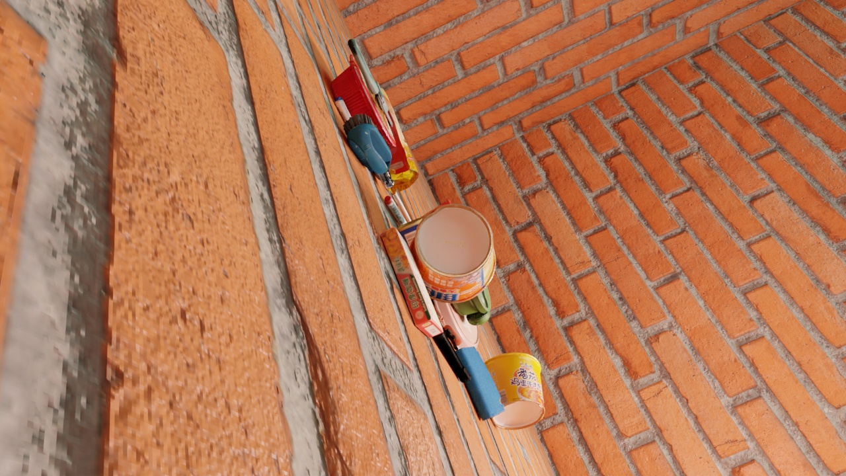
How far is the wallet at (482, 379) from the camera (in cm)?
110.6
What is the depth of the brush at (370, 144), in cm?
104.0
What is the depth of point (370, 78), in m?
1.12
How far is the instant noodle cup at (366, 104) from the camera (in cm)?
116.9
